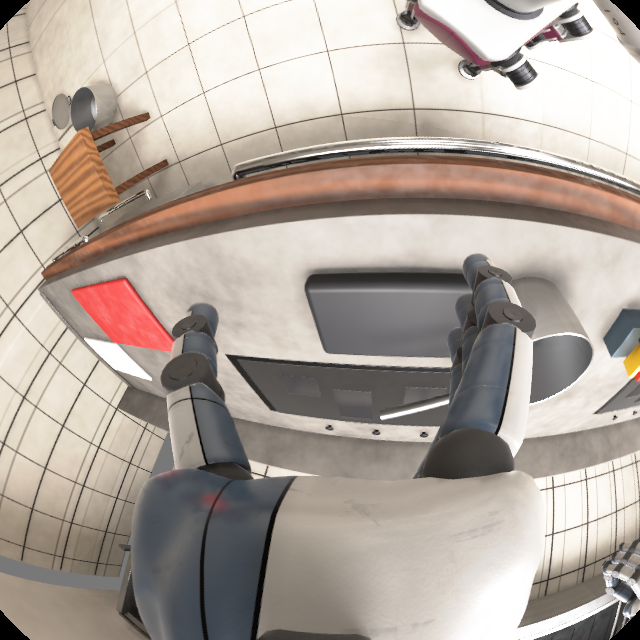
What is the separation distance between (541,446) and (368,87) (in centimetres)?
180.6

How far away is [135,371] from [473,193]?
1.593 metres

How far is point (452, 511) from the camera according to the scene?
2.5 centimetres

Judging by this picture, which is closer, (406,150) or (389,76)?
(406,150)

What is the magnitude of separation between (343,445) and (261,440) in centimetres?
41.6

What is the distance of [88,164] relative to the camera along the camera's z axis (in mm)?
703

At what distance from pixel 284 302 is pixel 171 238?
0.300 m

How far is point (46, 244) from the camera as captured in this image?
1.163 m

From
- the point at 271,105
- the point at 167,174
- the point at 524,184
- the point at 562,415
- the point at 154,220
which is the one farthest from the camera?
the point at 167,174

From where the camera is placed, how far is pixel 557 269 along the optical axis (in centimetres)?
31.8

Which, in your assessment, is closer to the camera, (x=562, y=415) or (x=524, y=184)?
(x=524, y=184)

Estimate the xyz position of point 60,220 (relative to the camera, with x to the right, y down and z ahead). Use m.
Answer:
(-2.120, -0.813, 1.249)

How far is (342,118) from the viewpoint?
0.913m

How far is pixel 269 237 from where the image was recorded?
423mm

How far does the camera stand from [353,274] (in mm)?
427

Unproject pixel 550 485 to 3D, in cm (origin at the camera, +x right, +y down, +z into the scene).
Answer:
(200.8, 144.2, 128.9)

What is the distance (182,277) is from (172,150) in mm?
1185

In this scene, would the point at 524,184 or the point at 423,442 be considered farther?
the point at 423,442

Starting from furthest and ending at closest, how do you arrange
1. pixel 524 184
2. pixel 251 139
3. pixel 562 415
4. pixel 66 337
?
pixel 66 337
pixel 251 139
pixel 562 415
pixel 524 184

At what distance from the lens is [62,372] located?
1355mm

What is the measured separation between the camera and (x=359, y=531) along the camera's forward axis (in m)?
0.024

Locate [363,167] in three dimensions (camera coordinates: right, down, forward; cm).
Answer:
(7.0, -24.4, 36.3)

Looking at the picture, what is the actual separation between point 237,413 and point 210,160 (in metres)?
1.376
